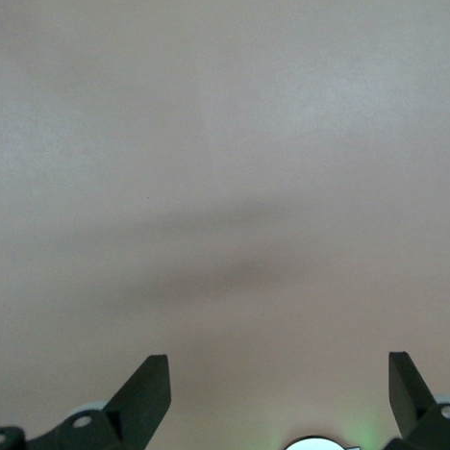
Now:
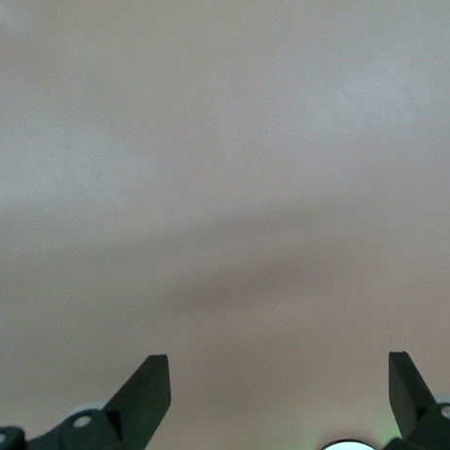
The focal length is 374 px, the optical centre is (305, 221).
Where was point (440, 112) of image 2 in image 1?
[425, 117]
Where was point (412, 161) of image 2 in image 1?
[395, 163]
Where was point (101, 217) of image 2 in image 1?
[68, 200]
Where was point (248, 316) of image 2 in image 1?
[221, 310]
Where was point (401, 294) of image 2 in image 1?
[375, 293]
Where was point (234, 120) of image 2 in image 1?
[219, 108]
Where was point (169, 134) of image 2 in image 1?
[149, 117]
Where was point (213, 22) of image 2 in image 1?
[204, 4]
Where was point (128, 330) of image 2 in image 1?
[91, 320]
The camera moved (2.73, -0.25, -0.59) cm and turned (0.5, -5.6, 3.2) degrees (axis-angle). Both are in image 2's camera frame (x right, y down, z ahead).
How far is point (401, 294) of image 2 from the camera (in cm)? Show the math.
Same point in image 1: (375, 293)
Lens distortion: small
Without the rotation = (375, 293) rotated by (-0.5, 5.6, -3.2) degrees = (418, 293)
Shift in x = 418 - 401 = 17 px
Pixels from centre = 418 - 305 = 113 px
Depth = (focal length × move right - pixels from centre × move ahead) / shift = (374 × 2.73 - 113 × (-0.59)) / 17 = (1021.02 - (-66.67)) / 17 = 1087.69 / 17 = 64.0 cm
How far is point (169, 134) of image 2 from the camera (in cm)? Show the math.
Same point in image 1: (149, 117)
Lens distortion: small
Without the rotation = (149, 117) rotated by (-0.5, 5.6, -3.2) degrees = (185, 132)
Shift in x = 185 - 169 = 16 px
Pixels from centre = 185 - 305 = -120 px
Depth = (focal length × move right - pixels from centre × move ahead) / shift = (374 × 2.73 - (-120) × (-0.59)) / 16 = (1021.02 - 70.8) / 16 = 950.22 / 16 = 59.4 cm
